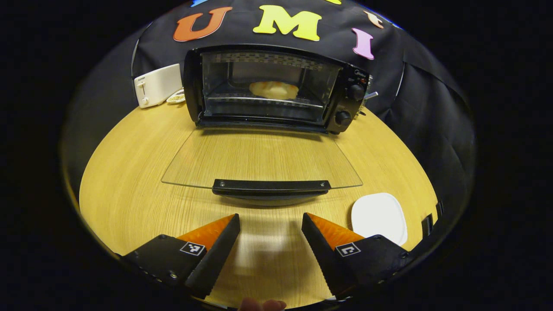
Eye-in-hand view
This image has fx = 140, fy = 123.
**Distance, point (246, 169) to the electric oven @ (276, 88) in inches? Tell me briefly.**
Somewhere around 6.6 inches.

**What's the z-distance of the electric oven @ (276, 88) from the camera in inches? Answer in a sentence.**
That's 8.6 inches.

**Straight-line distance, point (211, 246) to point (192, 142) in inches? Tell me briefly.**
Looks like 8.2 inches.

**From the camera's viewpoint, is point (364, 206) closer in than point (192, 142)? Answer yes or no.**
yes

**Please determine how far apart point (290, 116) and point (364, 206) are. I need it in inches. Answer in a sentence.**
The distance is about 8.7 inches.

